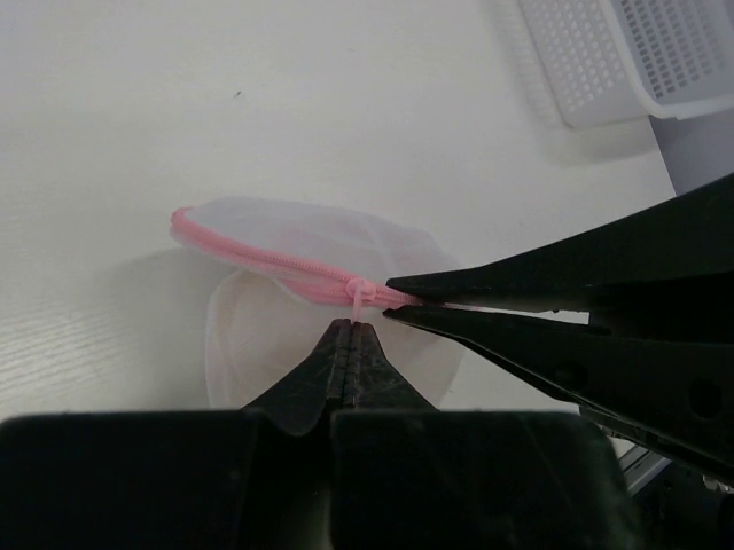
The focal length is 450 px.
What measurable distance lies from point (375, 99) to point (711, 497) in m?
0.50

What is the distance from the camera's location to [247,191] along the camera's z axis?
0.32 m

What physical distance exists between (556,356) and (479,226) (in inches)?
12.66

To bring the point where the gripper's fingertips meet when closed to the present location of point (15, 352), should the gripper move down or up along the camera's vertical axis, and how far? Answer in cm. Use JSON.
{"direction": "down", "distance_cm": 2.2}

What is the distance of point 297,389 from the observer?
8.9 cm

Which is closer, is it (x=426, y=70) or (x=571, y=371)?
(x=571, y=371)

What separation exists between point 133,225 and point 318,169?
14.0 cm

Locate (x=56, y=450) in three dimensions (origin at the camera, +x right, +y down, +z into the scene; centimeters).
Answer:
(-2.3, 1.2, 3.2)

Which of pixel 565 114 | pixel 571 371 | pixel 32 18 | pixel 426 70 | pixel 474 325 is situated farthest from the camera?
pixel 565 114

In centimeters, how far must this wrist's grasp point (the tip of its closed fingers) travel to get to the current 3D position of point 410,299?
2.7

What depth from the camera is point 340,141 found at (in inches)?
14.42

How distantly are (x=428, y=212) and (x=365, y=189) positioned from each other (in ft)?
0.21

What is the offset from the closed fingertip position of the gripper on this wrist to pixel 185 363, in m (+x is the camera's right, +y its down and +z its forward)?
(-0.111, 0.036, 0.132)

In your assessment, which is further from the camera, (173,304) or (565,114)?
(565,114)

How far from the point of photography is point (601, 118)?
19.53 inches

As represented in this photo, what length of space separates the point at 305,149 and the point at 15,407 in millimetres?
247

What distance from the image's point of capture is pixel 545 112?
20.07 inches

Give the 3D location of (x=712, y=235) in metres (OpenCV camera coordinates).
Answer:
(0.069, -0.009, 0.090)

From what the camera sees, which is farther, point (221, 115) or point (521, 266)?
point (221, 115)

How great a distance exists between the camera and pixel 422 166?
405 mm

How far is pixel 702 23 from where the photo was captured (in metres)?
0.56

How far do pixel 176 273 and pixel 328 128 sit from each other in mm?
167

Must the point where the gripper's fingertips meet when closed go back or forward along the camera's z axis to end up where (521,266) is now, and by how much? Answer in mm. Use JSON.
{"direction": "back", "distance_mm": 18}

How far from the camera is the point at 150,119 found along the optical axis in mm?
297

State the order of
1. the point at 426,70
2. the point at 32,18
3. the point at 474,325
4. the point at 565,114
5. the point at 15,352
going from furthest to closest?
1. the point at 565,114
2. the point at 426,70
3. the point at 32,18
4. the point at 15,352
5. the point at 474,325

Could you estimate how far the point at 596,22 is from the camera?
442 mm

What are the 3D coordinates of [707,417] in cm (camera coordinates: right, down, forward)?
(6.4, 2.6, 8.4)
